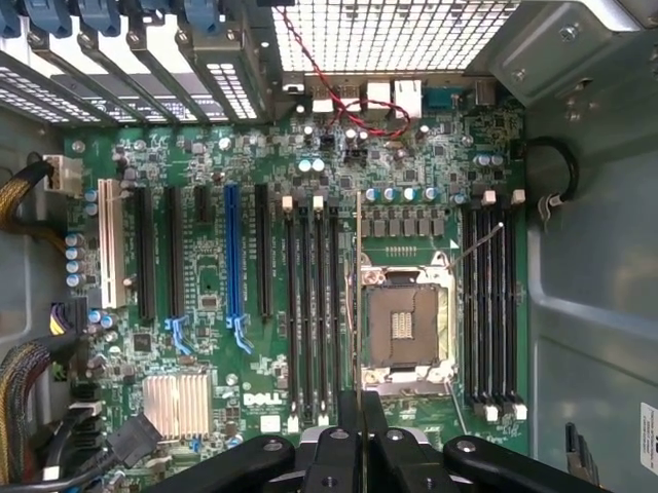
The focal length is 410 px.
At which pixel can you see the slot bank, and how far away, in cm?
(314, 307), 28.6 cm

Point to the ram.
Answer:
(335, 307)

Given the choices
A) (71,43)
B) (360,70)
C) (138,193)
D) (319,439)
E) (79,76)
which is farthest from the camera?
(138,193)

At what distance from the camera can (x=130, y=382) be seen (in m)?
0.283

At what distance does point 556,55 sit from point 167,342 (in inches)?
11.33

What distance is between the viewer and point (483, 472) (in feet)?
0.302

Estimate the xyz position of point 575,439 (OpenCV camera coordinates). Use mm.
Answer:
(97, 74, 158)

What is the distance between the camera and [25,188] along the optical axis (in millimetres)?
216

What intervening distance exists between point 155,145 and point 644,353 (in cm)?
31.1

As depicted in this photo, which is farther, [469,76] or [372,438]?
[469,76]

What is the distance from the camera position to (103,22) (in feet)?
0.533

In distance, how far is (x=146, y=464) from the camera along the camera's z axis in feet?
0.931

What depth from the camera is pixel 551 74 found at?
0.663ft

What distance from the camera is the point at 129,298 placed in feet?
0.925

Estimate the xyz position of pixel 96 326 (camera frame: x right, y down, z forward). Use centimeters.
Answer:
(-15.8, 5.1, 27.3)

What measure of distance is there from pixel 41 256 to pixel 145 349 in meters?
0.091

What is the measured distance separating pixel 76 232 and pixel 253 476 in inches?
10.06

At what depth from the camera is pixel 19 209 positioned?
9.17 inches

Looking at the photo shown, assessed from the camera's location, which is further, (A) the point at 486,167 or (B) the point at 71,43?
(A) the point at 486,167
